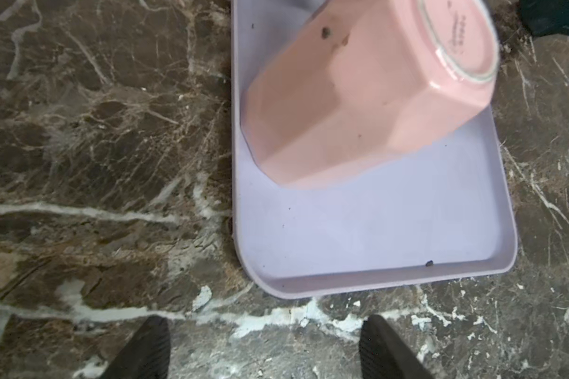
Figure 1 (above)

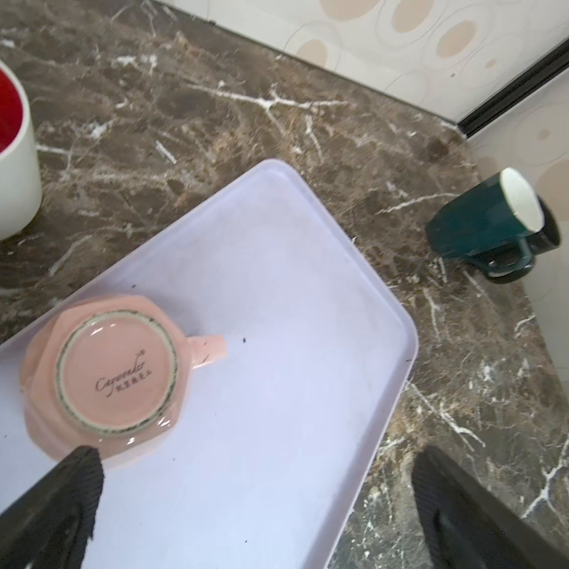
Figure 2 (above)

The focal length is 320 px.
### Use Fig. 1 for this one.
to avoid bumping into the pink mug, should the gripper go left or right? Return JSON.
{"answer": "left"}

